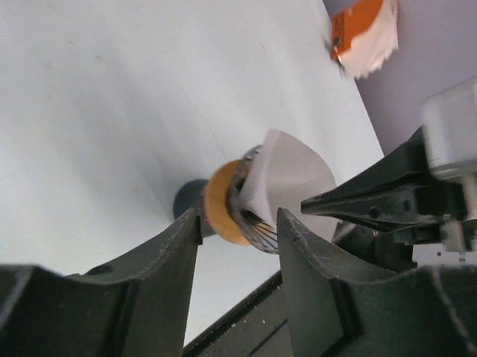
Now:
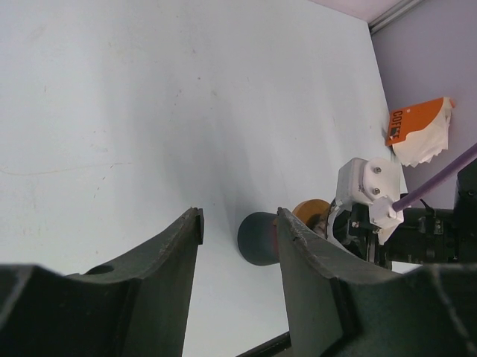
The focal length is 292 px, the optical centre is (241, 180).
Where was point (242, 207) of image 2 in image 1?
[171, 180]
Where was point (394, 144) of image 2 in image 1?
[340, 56]
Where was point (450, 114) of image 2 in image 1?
[396, 3]
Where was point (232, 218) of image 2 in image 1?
[162, 196]
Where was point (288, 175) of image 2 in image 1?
[219, 129]
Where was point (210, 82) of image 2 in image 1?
[88, 44]
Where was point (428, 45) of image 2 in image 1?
out of view
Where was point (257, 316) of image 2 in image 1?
[218, 286]
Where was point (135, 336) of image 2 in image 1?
on the gripper
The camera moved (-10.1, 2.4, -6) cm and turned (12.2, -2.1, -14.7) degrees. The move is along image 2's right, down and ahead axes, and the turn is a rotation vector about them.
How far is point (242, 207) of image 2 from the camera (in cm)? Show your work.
Same point in image 1: (171, 180)
Lens distortion: small
Corrected for the turn = (171, 180) rotated by (-12.2, 2.1, 14.7) degrees = (175, 225)
Shift in x = 175 - 242 = -67 px
Pixels from centre = 175 - 241 = -66 px
Depth = (focal length × move right - pixels from centre × move ahead) / shift = (292 × (-10.1) - (-66) × (-6)) / (-67) = (-2949.2 - 396) / (-67) = -3345.2 / (-67) = 49.9 cm
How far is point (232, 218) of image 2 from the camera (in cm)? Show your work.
Same point in image 1: (162, 196)
Lens distortion: small
Corrected for the turn = (162, 196) rotated by (-12.2, 2.1, 14.7) degrees = (162, 239)
Shift in x = 162 - 232 = -70 px
Pixels from centre = 162 - 241 = -79 px
Depth = (focal length × move right - pixels from centre × move ahead) / shift = (292 × (-10.1) - (-79) × (-6)) / (-70) = (-2949.2 - 474) / (-70) = -3423.2 / (-70) = 48.9 cm
